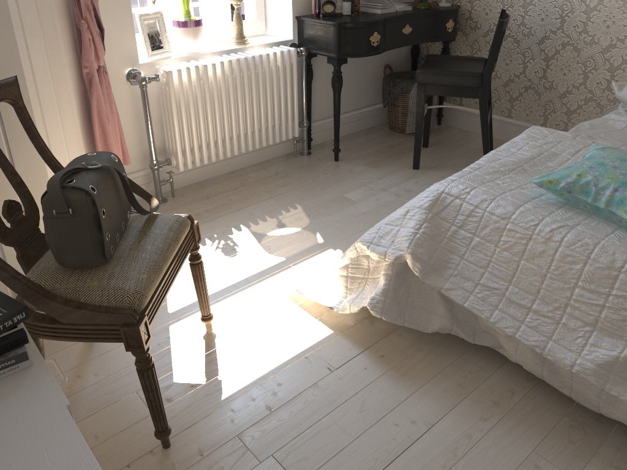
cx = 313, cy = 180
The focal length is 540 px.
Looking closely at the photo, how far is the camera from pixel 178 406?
1577 millimetres

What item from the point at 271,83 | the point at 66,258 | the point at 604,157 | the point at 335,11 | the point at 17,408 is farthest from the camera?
the point at 335,11

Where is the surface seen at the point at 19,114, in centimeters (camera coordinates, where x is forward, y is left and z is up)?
(154, 84, 19)

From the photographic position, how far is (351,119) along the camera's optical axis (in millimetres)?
3694

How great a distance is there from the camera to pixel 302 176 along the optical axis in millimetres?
3069

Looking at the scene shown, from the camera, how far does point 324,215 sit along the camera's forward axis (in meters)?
2.64

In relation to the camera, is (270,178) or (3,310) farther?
(270,178)

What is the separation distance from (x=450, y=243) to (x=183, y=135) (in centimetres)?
154

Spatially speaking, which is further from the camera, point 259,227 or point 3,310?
point 259,227

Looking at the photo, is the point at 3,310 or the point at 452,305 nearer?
the point at 3,310

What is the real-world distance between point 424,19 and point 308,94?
2.76 feet

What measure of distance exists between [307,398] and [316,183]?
1523 mm

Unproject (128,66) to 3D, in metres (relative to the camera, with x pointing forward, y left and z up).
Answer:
(2.57, 0.88, 0.54)

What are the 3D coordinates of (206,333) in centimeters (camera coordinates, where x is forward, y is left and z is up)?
(186, 37, -53)

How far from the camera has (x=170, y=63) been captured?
2.70 meters

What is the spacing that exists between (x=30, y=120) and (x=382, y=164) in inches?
81.2

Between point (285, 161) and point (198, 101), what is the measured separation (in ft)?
2.50

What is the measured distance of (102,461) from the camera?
1415mm

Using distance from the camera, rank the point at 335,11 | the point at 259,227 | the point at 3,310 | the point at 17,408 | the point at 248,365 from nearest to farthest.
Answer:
the point at 17,408 → the point at 3,310 → the point at 248,365 → the point at 259,227 → the point at 335,11

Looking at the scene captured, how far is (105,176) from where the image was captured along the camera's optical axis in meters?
1.41

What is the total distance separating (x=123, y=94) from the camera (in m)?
2.59

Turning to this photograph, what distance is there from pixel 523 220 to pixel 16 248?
1.41m

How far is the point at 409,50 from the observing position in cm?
389
